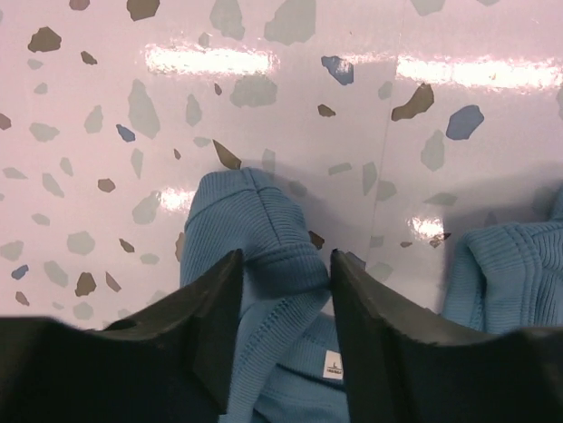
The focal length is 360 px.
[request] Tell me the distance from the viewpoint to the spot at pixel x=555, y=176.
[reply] approx. 14.5 cm
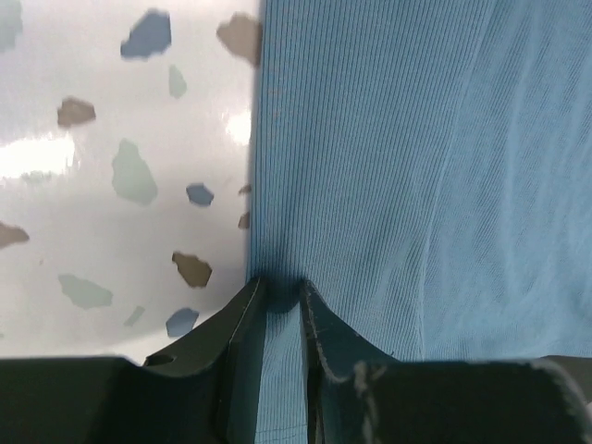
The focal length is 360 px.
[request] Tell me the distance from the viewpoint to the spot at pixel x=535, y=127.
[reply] approx. 17.0 cm
